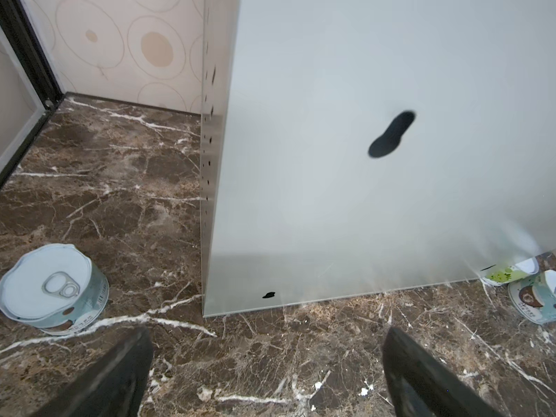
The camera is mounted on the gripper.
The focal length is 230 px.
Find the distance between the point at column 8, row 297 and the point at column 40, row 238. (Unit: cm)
11.5 centimeters
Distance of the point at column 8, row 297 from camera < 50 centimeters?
yes
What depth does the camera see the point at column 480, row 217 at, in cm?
20.8 centimeters
